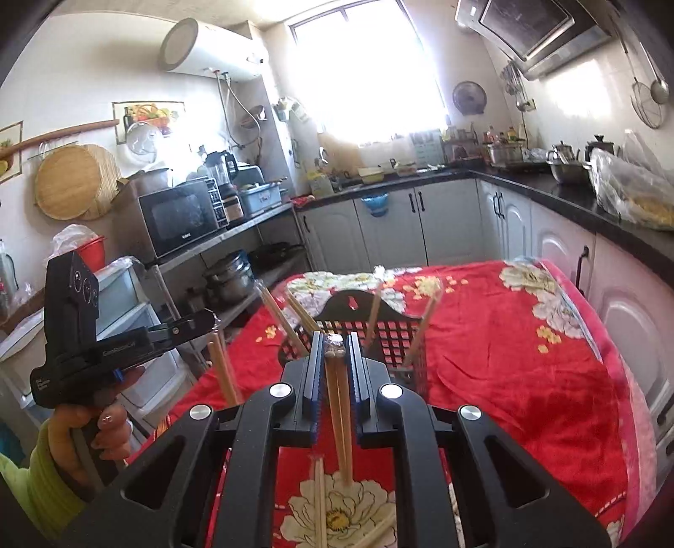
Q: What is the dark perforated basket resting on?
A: A red floral tablecloth
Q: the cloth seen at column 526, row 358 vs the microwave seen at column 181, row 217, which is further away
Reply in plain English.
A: The microwave is further away.
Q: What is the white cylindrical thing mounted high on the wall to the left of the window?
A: It is a water heater.
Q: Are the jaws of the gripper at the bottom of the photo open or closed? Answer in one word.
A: Closed
